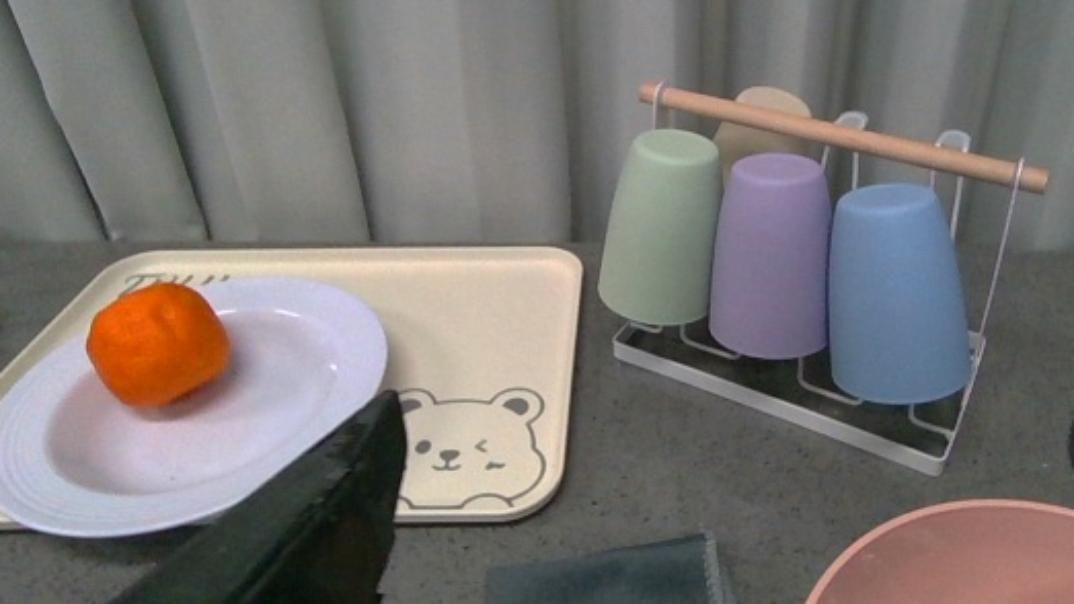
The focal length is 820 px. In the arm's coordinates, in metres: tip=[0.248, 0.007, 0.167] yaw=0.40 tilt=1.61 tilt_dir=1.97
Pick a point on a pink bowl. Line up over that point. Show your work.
Pink bowl: at (941, 598)
Going straight down, the gripper lands: below the image
Error right in the image ≈ 0.111 m
Error up in the image ≈ 0.157 m
Image right, in the arm's axes = (cos(yaw), sin(yaw)) = (cos(0.40), sin(0.40)) = (0.921, 0.389)
Image up, in the arm's axes = (-sin(yaw), cos(yaw)) = (-0.389, 0.921)
Move = error right · image right + error up · image up = 0.111 · (0.921, 0.389) + 0.157 · (-0.389, 0.921) = (0.041, 0.188) m
Goal = tip + move = (0.248, 0.007) + (0.041, 0.188) = (0.289, 0.195) m
Distance to move = √(0.041² + 0.188²) = 0.192 m
Lined up before the move (within 0.02 m)? 0.192 ≥ 0.02, so no
